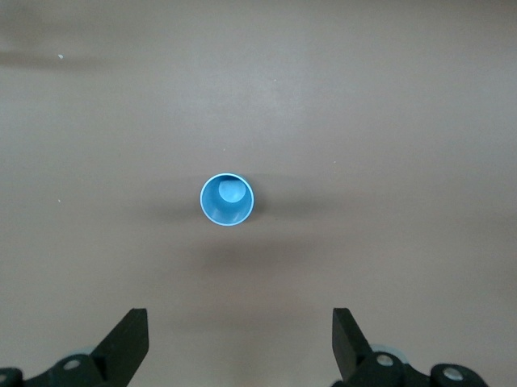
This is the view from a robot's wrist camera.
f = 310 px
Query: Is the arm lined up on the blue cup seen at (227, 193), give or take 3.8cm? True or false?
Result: False.
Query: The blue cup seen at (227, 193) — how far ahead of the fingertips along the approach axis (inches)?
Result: Approx. 15.9in.
